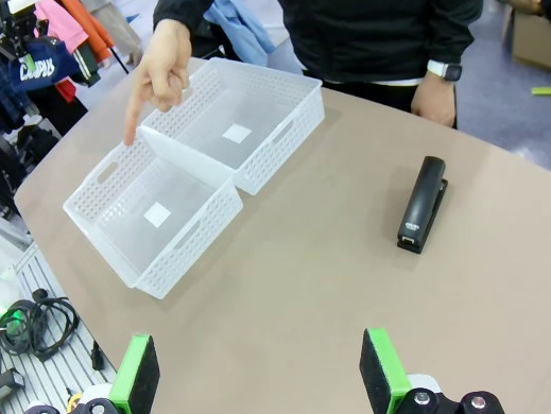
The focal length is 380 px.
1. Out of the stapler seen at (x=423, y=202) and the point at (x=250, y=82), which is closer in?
stapler seen at (x=423, y=202)
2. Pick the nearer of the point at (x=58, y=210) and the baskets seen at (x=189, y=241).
baskets seen at (x=189, y=241)
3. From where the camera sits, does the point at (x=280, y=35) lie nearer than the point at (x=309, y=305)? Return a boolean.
false
